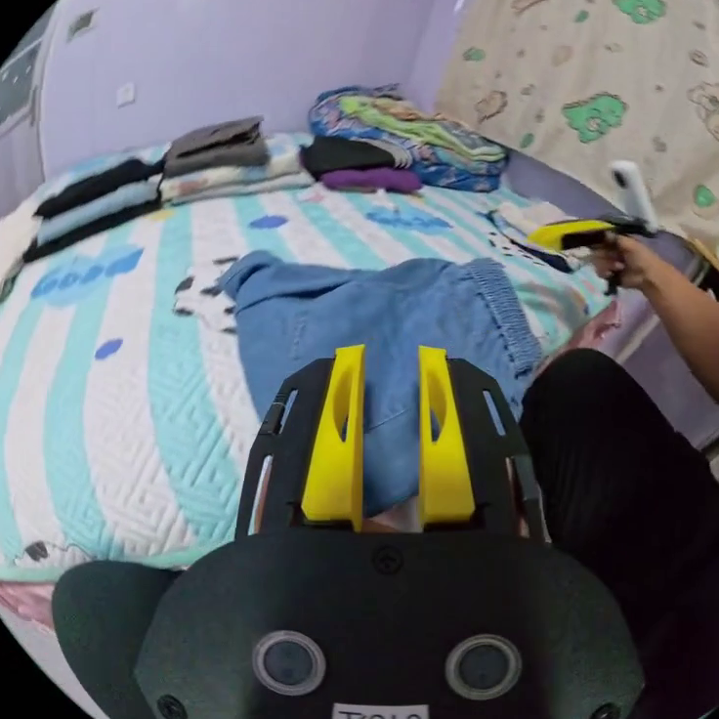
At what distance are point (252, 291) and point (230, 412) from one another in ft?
0.432

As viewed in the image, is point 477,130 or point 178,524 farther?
point 477,130

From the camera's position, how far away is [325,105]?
1186mm

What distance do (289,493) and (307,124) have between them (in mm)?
1967

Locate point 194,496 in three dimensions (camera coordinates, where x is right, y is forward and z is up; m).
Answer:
(-0.158, 0.219, -0.128)

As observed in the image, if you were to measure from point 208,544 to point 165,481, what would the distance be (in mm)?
73

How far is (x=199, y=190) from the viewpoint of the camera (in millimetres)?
546

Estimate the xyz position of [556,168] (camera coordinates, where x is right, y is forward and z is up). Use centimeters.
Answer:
(79.1, 77.4, 79.8)

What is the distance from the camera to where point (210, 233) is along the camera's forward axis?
0.480 m

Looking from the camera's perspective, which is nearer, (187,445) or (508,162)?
(187,445)

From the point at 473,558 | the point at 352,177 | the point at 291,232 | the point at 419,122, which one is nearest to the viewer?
the point at 473,558

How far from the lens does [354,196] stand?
713mm

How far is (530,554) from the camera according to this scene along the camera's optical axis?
4.3cm

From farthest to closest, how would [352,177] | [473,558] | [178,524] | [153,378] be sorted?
1. [352,177]
2. [153,378]
3. [178,524]
4. [473,558]

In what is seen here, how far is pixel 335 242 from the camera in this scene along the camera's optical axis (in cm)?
51.8

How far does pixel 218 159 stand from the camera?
0.527 m

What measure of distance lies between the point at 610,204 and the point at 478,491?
1.311 m

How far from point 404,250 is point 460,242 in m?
0.201

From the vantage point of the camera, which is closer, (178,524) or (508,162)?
(178,524)

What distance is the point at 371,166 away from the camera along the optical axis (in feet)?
2.393

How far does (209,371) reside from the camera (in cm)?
27.9

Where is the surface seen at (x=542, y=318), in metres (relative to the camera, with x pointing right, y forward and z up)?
(0.385, 0.494, 0.085)

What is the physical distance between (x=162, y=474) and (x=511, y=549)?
28.6cm
